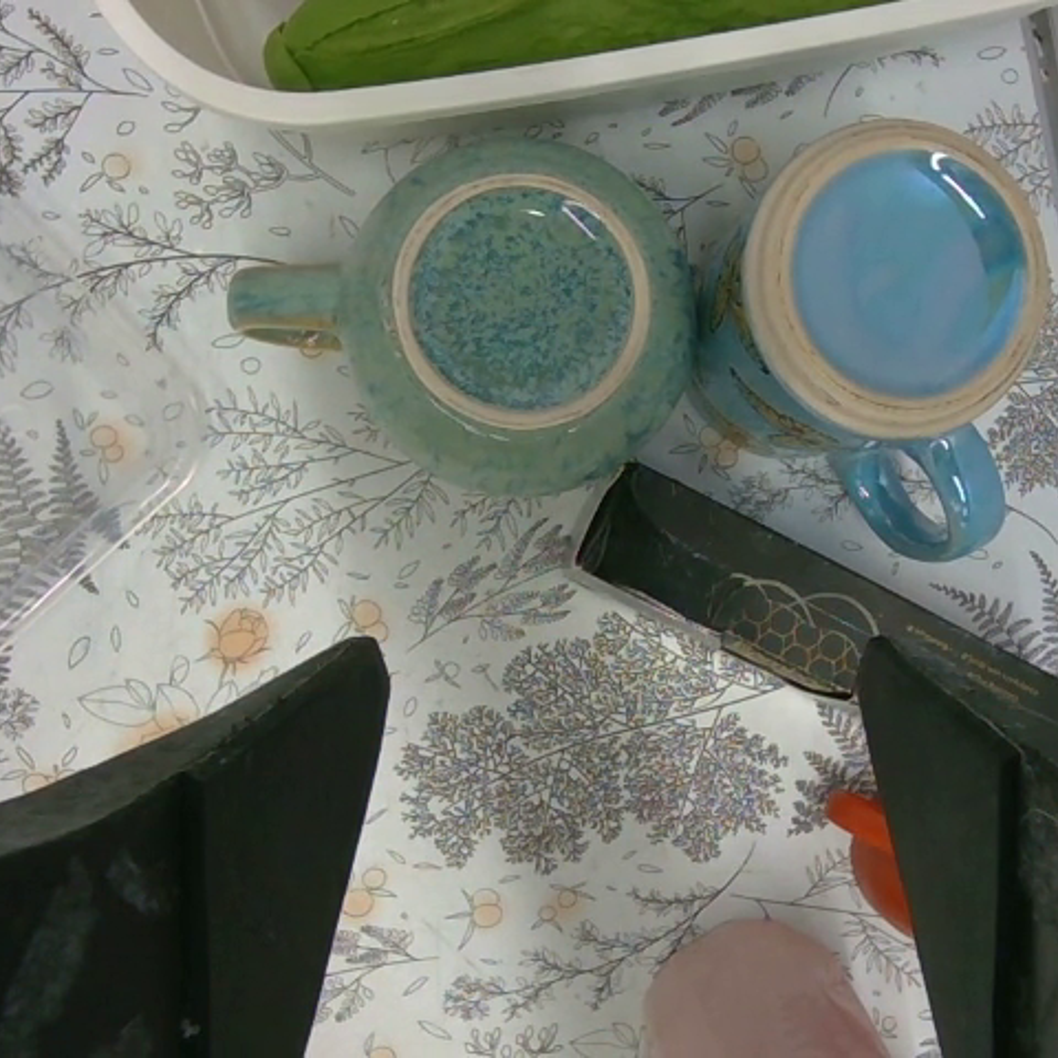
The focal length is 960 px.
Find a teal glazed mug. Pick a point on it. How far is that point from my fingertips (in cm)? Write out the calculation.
Where the fingertips would meet: at (621, 657), depth ≈ 14.9 cm
Teal glazed mug: at (873, 287), depth ≈ 24.7 cm
Forward = object depth - fingertip depth = 24.7 - 14.9 = 9.8 cm
Right of the fingertips ≈ 6.5 cm
Down from the fingertips ≈ -8.4 cm
Distance = √(forward² + right² + down²) = √(9.8² + 6.5² + (-8.4)²) = 14.5 cm
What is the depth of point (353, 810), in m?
0.13
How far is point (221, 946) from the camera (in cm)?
9.1
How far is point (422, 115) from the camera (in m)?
0.27
